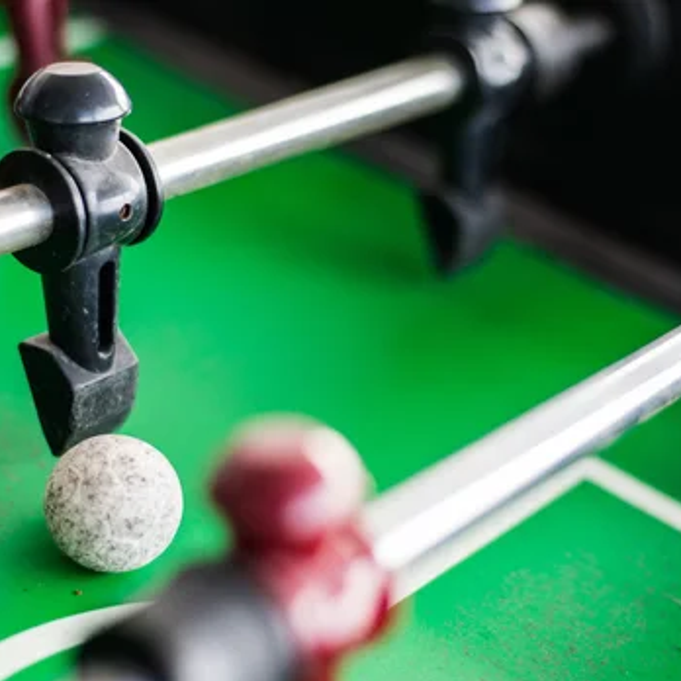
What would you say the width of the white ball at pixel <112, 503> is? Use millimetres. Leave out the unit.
36
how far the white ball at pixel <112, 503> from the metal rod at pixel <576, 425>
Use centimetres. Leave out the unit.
13.6
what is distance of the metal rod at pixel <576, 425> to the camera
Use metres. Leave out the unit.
0.562
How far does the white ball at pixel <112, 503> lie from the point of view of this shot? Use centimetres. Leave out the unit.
62.8
